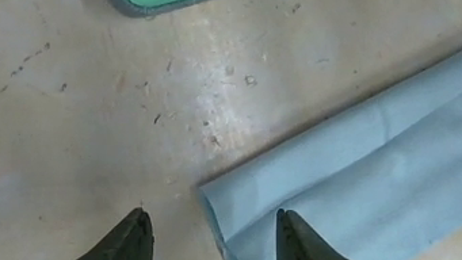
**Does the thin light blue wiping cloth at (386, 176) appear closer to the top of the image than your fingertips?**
yes

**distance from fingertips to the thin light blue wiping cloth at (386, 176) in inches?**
3.0

